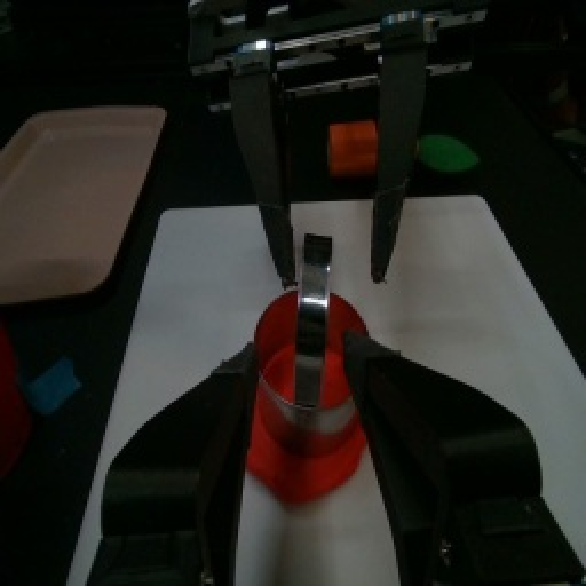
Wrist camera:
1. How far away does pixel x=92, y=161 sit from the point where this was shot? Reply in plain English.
344 mm.
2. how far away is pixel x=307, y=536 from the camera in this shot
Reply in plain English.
Roughly 160 mm.
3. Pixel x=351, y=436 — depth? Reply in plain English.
The depth is 174 mm.
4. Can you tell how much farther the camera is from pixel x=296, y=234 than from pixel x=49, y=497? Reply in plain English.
Just about 100 mm.
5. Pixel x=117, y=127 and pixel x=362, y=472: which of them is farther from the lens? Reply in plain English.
Pixel x=117, y=127 lies farther out.
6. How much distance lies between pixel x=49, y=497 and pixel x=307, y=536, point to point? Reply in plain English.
That's roughly 126 mm.
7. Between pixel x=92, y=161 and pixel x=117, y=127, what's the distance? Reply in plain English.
Somewhere around 52 mm.
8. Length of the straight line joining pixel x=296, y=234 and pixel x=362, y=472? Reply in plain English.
Approximately 143 mm.
